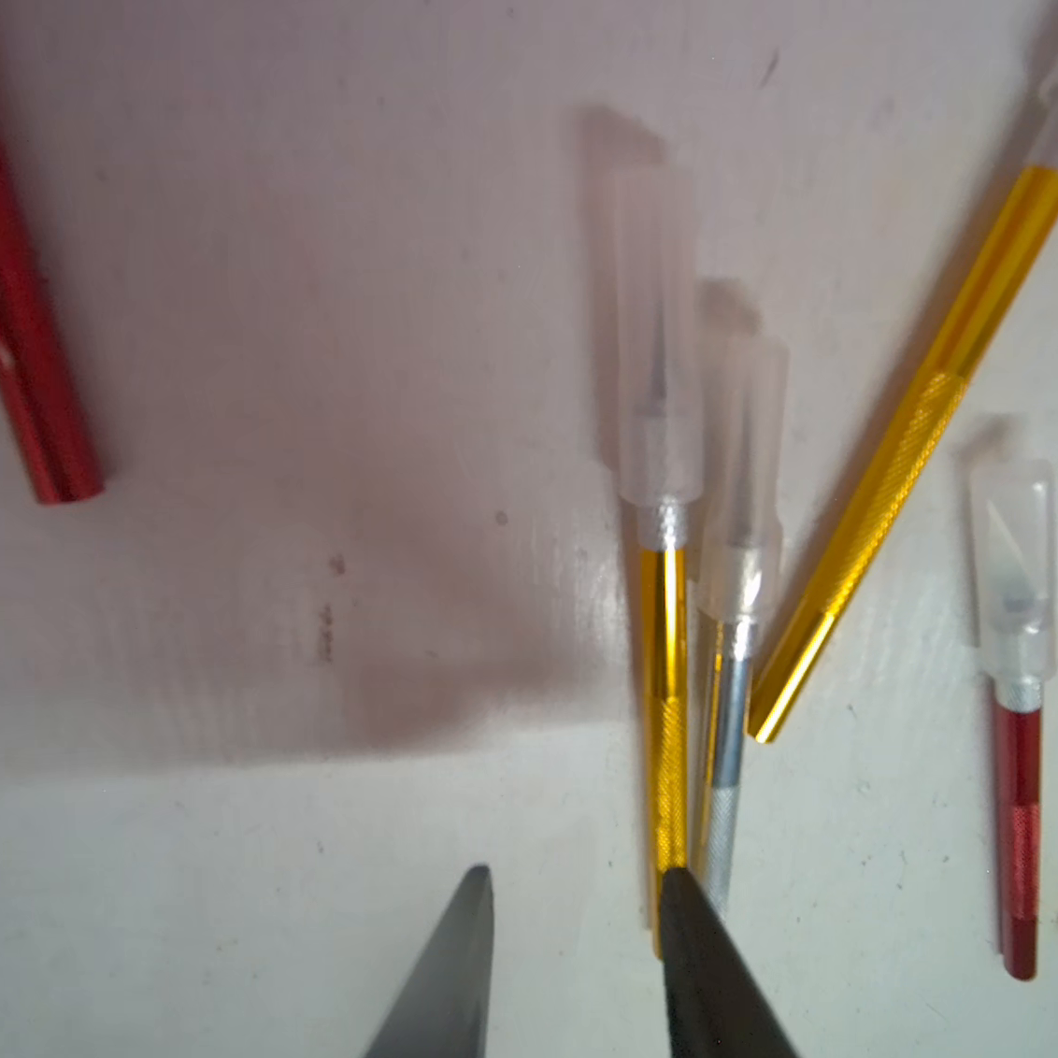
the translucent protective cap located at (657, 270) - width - 1 centimeter
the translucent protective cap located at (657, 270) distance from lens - 9 centimeters
